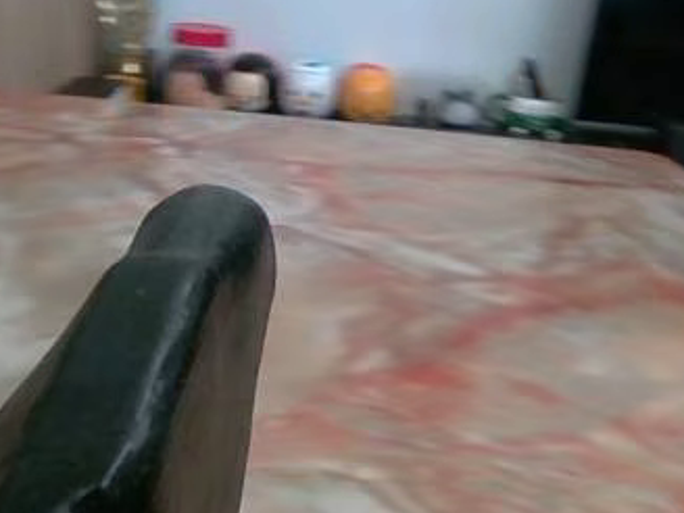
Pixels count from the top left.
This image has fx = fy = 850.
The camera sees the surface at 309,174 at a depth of 729 mm.
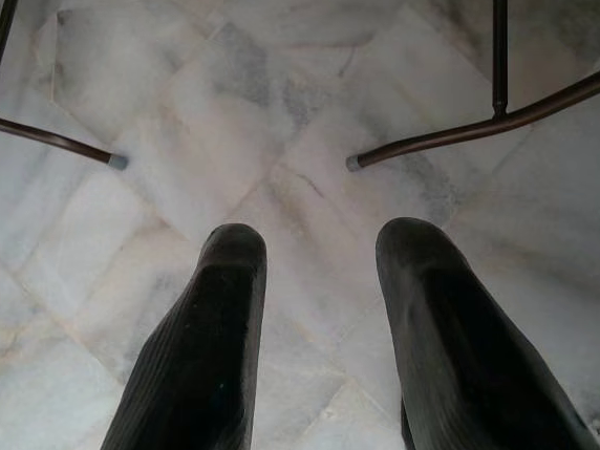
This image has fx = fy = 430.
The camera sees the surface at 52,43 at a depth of 888 mm.
